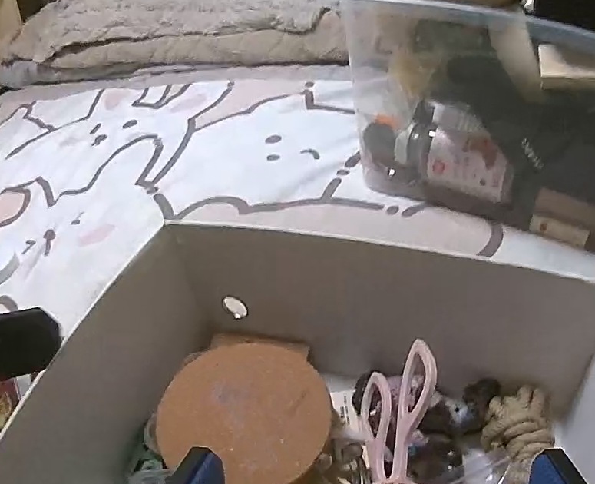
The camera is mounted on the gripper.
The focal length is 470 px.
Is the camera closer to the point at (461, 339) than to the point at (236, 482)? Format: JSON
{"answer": false}

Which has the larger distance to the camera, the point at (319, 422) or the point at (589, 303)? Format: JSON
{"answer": "point at (319, 422)"}

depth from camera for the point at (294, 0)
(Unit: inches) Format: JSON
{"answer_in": 31.4}

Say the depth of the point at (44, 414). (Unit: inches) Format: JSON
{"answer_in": 7.8}

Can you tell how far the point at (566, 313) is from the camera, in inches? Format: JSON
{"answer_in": 8.2}

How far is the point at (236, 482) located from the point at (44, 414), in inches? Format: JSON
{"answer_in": 4.0}

